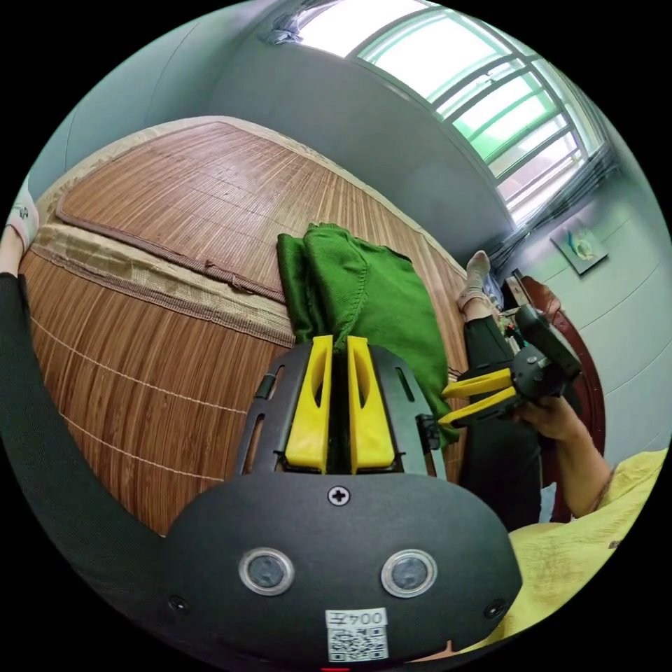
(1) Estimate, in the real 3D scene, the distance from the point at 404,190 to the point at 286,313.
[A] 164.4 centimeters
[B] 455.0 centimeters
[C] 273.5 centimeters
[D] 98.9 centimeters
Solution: [A]
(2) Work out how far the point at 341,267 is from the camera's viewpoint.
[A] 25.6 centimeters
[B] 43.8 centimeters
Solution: [A]
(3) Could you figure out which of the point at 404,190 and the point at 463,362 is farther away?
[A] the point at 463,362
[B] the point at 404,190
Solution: [B]
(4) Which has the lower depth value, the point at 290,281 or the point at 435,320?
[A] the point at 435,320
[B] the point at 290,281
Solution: [B]
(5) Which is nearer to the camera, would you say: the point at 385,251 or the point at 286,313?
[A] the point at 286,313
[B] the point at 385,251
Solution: [A]
